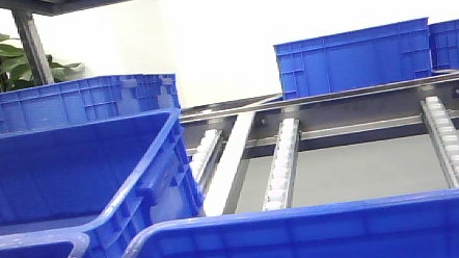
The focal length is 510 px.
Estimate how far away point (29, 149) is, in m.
0.805
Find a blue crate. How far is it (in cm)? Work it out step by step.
Pixel: (384, 54)
Edge pixels: (279, 71), (428, 46)
Apparent span = sqrt((428 - 279)^2 + (71 - 46)^2) = 151 px
Actual span ≈ 38.7 cm
Distance = focal length * actual span / apparent span = 510 * 38.7 / 151 = 130.7 cm
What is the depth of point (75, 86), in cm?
154.1
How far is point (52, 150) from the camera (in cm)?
80.2
